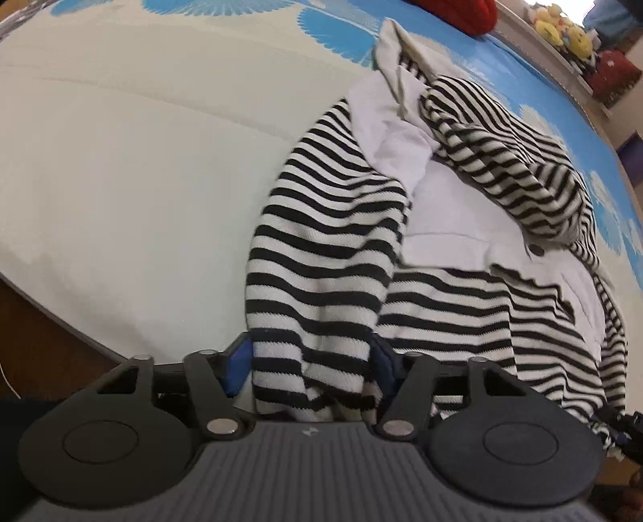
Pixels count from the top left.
the point at 224,48 distance from viewpoint ... 26 cm
the point at 244,319 distance from viewpoint ... 17 cm
the point at 129,168 distance from viewpoint ... 18 cm
the point at 411,78 distance from viewpoint ... 29 cm
the point at 469,164 distance from viewpoint ... 26 cm
the point at 111,383 distance from viewpoint ... 7 cm
the point at 369,152 camera depth ... 24 cm
